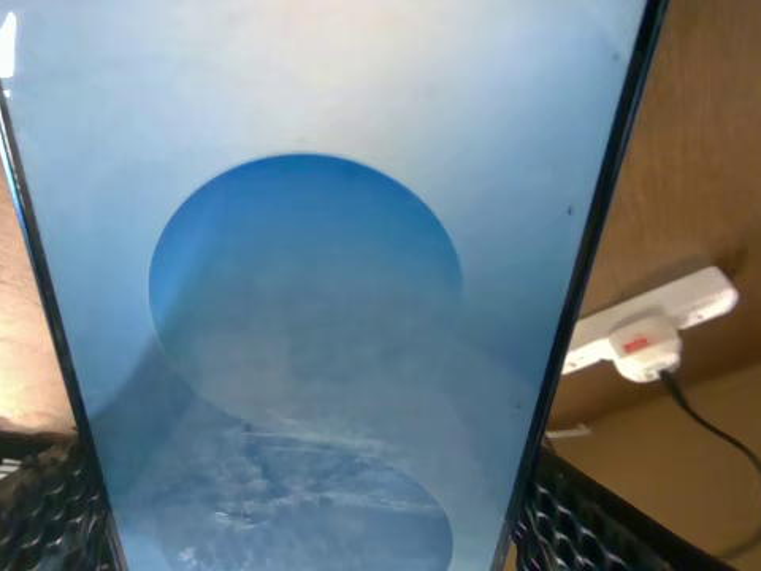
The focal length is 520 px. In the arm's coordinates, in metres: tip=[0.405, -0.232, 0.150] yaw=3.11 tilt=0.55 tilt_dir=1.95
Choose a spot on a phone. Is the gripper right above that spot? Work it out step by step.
Phone: pixel (311, 172)
Going straight down, the gripper lands at: (313, 469)
Error right in the image ≈ 0.005 m
Error up in the image ≈ 0.051 m
Image right, in the arm's axes = (cos(yaw), sin(yaw)) = (cos(3.11), sin(3.11)) = (-1.000, 0.032)
Image up, in the arm's axes = (-sin(yaw), cos(yaw)) = (-0.032, -1.000)
Move = error right × image right + error up × image up = 0.005 × (-1.000, 0.032) + 0.051 × (-0.032, -1.000) = (-0.007, -0.051) m
New position = tip + move = (0.405, -0.232) + (-0.007, -0.051) = (0.398, -0.283) m
Distance to move = √((-0.007)² + (-0.051)²) = 0.051 m
Lined up (within 0.02 m)? 0.051 ≥ 0.02, so no
